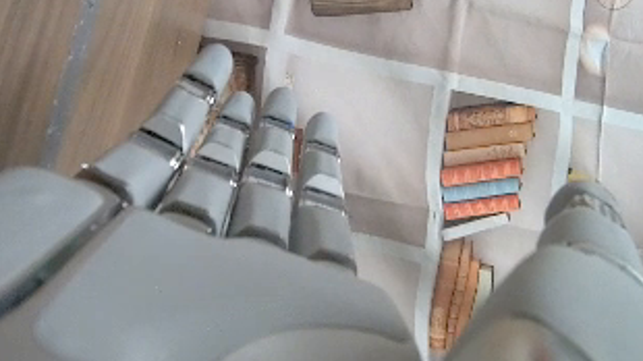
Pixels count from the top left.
1. What's the camera depth reading for the spot at pixel (604, 108) (metres)? Digits only.
0.551
2. What's the camera depth reading for the spot at pixel (374, 237) (metres)? Digits only.
0.527
3. What's the camera depth reading for the spot at pixel (372, 220) (metres)? Digits only.
0.521
4. What's the camera depth reading for the spot at pixel (328, 5) (metres)? Digits only.
0.505
